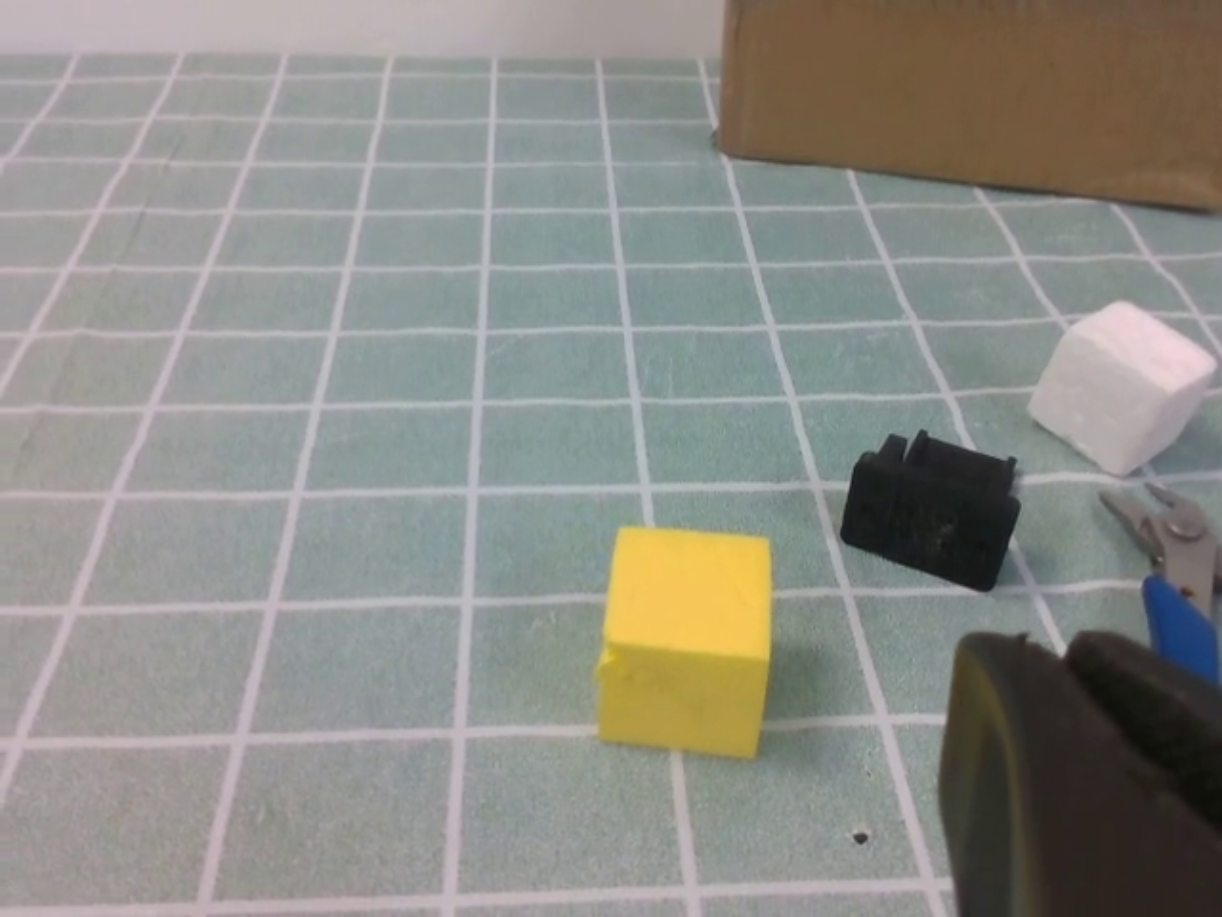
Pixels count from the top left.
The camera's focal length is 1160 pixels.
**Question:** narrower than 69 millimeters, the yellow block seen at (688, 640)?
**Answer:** yes

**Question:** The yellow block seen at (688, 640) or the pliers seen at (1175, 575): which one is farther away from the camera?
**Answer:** the pliers

